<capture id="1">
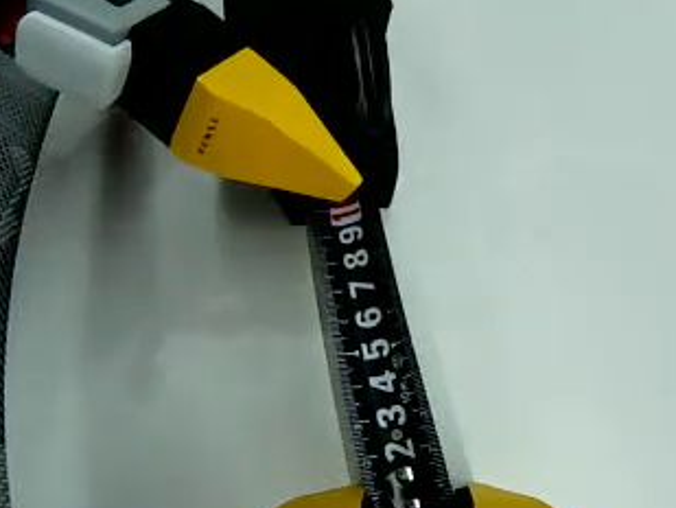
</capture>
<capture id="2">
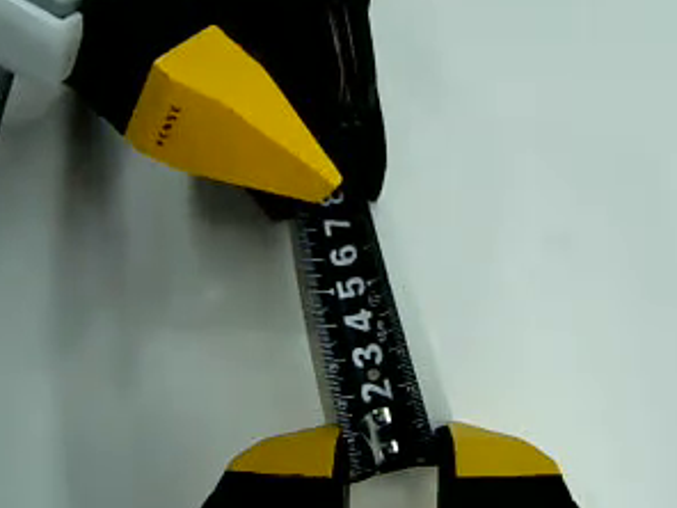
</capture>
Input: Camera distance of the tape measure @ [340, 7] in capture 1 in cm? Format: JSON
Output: {"estimate_cm": 11}
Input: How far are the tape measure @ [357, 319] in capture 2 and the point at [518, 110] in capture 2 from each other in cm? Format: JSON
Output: {"estimate_cm": 10}
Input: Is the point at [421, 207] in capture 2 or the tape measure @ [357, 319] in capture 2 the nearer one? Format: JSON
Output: {"estimate": "tape measure @ [357, 319] in capture 2"}
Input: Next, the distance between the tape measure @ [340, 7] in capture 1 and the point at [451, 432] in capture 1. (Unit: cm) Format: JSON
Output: {"estimate_cm": 13}
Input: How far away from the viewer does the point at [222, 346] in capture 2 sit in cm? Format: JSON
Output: {"estimate_cm": 15}
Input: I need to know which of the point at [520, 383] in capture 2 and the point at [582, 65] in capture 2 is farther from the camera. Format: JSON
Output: {"estimate": "point at [582, 65] in capture 2"}
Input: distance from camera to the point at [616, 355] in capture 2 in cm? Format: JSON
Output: {"estimate_cm": 13}
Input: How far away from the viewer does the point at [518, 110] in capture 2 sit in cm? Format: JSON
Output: {"estimate_cm": 16}
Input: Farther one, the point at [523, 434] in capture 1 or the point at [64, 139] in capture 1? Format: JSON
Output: {"estimate": "point at [64, 139] in capture 1"}
